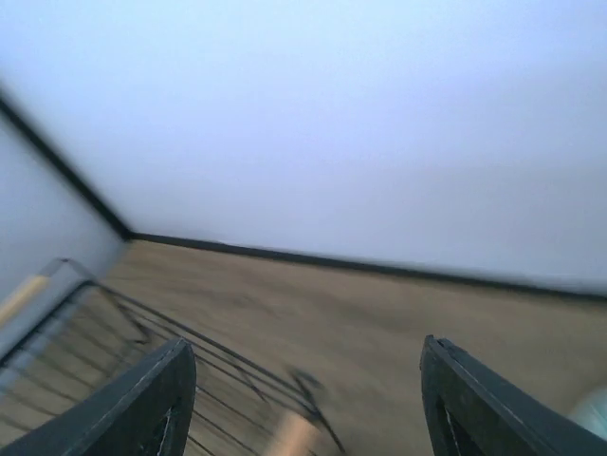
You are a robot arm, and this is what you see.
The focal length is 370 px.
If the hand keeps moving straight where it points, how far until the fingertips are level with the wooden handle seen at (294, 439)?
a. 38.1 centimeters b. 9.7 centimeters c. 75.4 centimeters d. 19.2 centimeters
b
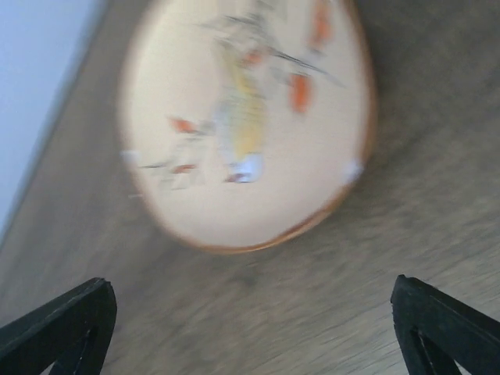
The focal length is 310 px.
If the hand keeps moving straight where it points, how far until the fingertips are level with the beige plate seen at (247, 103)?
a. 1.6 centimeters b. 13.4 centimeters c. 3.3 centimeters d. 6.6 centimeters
b
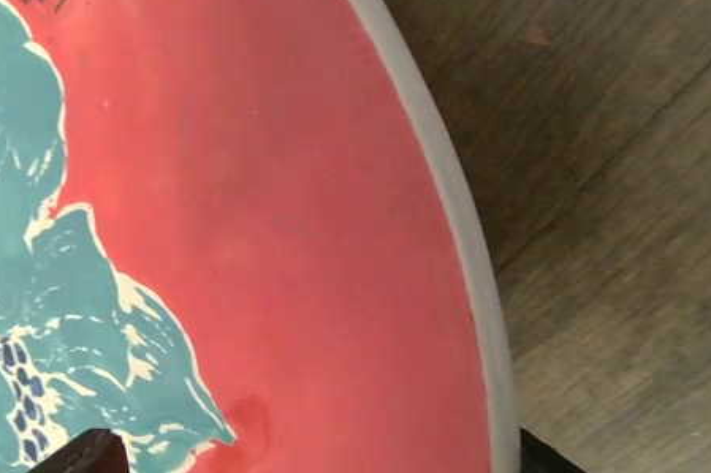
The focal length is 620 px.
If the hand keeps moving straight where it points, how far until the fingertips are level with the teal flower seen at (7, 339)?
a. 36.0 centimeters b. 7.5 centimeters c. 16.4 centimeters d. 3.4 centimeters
b
